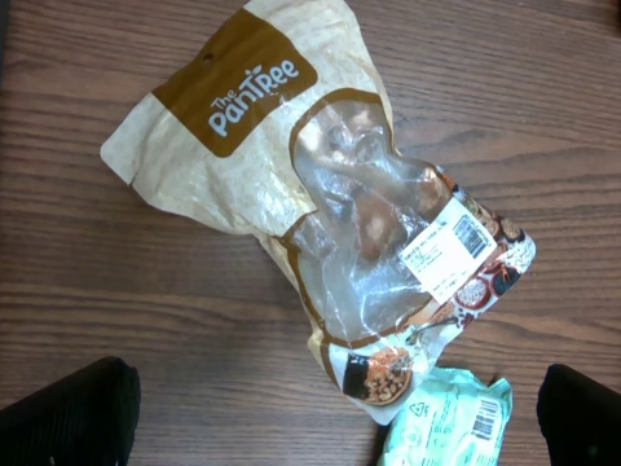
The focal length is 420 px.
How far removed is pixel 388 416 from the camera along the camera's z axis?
21.9cm

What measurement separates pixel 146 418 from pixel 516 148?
0.286 meters

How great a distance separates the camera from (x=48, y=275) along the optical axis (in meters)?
0.241

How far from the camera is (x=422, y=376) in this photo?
9.25 inches

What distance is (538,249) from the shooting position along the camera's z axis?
27.5 centimetres

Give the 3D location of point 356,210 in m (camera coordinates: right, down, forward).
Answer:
(0.026, -0.012, 0.232)

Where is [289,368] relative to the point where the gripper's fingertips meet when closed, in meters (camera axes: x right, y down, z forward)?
(-0.018, 0.050, 0.166)

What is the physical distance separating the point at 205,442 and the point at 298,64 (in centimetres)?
22.5

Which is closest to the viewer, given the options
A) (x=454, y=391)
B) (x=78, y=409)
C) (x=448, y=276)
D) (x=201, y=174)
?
(x=78, y=409)

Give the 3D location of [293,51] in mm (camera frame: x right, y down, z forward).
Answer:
(-9, -92, 212)

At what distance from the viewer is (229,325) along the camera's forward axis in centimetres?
25.5

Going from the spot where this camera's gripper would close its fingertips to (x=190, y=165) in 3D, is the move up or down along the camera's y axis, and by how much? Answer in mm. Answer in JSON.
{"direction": "up", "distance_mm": 67}

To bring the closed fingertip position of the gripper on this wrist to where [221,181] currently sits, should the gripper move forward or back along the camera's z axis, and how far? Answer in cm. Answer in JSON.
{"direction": "forward", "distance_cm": 10.9}

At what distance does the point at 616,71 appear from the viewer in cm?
27.2

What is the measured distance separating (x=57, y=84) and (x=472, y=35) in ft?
0.805

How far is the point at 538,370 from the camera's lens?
282mm

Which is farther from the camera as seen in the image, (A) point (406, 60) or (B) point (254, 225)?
(A) point (406, 60)

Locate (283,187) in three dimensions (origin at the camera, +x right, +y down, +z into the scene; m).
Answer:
(-0.012, -0.022, 0.204)

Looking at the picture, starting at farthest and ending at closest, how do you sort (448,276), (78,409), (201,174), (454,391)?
(454,391), (448,276), (201,174), (78,409)

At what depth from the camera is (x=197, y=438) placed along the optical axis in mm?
258

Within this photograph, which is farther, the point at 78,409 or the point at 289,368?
the point at 289,368

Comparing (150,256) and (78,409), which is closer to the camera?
(78,409)

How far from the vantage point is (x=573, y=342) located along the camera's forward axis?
0.929ft

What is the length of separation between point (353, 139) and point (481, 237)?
0.298 feet

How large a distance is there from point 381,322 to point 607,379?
0.195 m

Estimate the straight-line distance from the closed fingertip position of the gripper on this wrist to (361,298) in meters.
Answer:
0.132

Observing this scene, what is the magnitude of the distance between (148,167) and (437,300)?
6.66 inches
